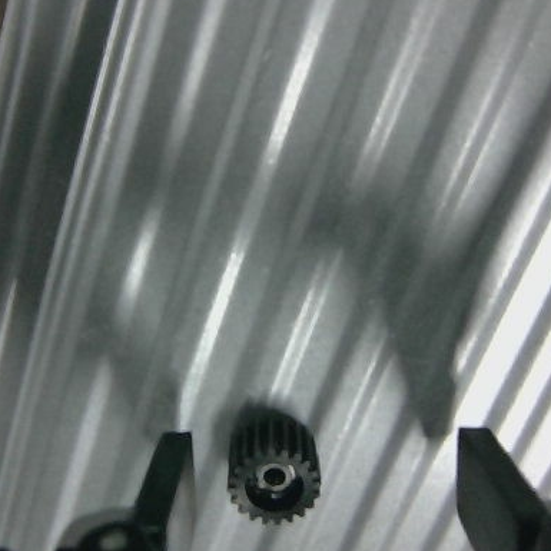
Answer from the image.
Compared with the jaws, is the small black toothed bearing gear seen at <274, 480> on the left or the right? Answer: left
